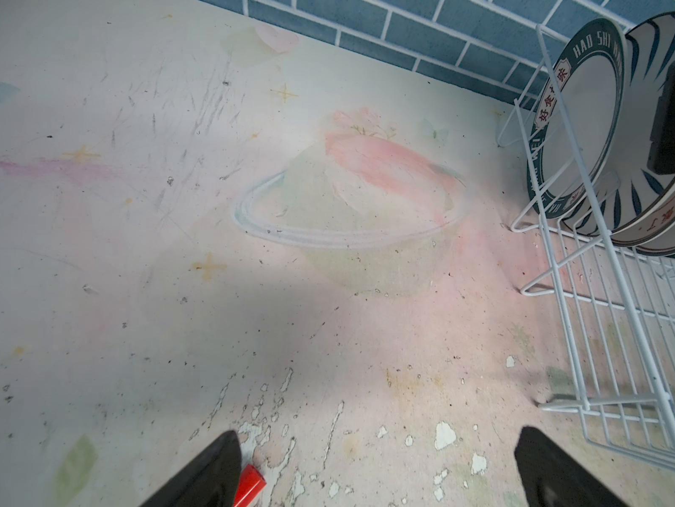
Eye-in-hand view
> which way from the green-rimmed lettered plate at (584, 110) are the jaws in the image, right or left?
left
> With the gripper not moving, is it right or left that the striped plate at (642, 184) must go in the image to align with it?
left
